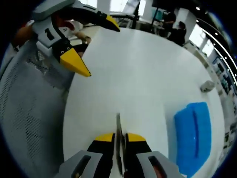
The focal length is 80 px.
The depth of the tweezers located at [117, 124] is 13.4 centimetres.
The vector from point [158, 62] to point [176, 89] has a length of 11.1 centimetres.
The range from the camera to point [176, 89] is 19.1 centimetres.
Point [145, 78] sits 19.2 centimetres from the camera.
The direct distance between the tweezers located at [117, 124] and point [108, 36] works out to 38.1 centimetres.
